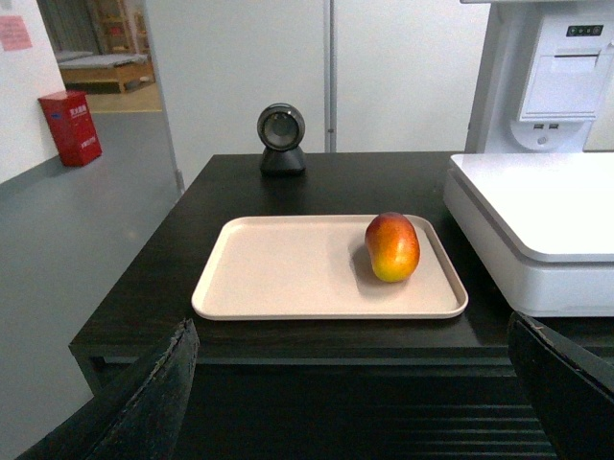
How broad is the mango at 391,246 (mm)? 60 millimeters
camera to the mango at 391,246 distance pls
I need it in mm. 436 millimeters
